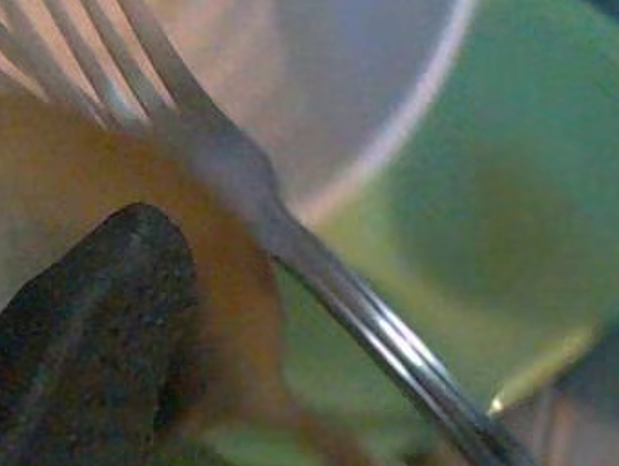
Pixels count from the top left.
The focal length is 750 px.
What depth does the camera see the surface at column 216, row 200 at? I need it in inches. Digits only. 4.4
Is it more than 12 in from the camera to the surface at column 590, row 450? no
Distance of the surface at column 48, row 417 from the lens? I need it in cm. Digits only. 6.7
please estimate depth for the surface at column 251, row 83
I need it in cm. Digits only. 14.9
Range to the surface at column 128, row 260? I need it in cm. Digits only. 8.5
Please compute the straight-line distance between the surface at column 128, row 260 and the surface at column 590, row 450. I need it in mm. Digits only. 96
